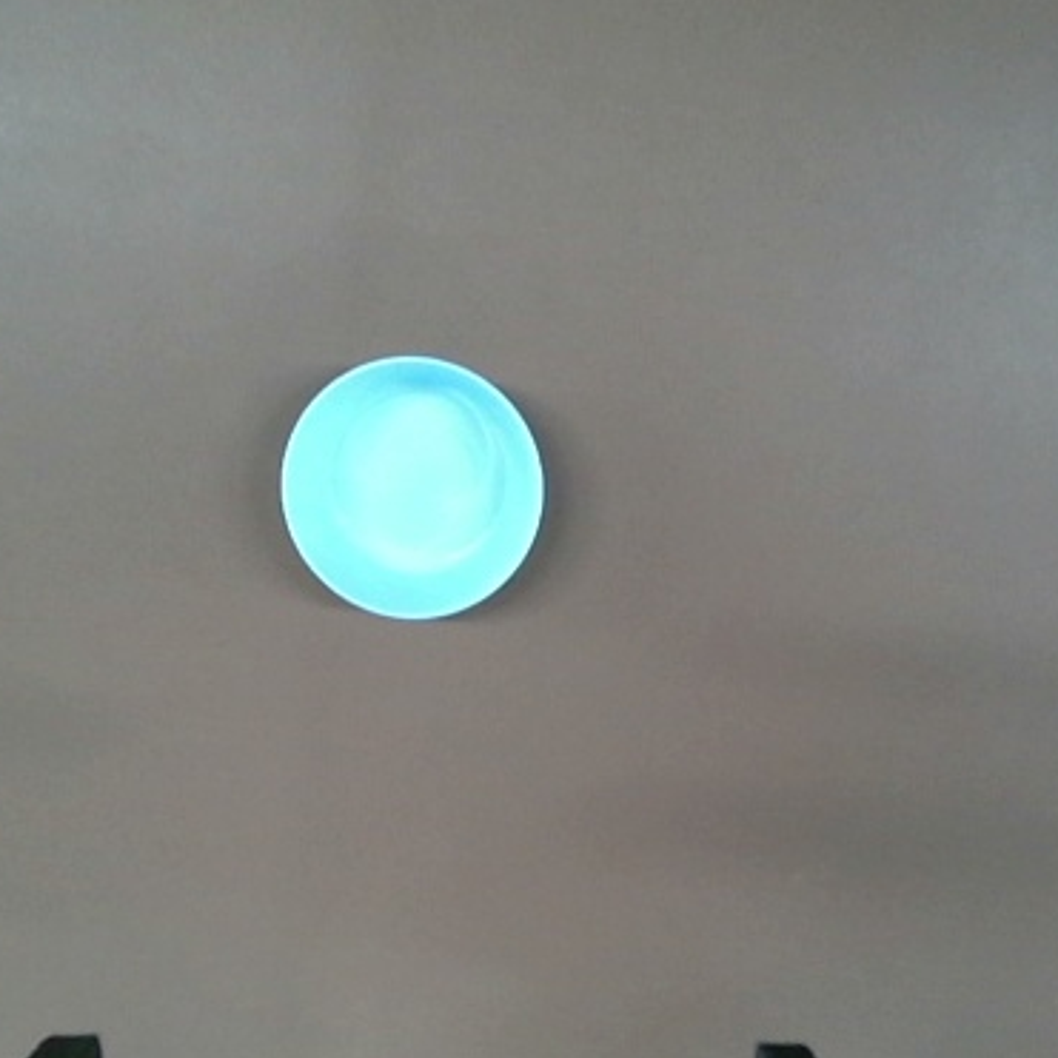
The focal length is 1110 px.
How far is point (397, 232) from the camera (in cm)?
51.2
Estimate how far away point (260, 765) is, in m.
0.588
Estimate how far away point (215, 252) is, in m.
0.514
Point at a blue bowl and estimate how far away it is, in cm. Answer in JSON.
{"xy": [414, 491], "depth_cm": 54.5}
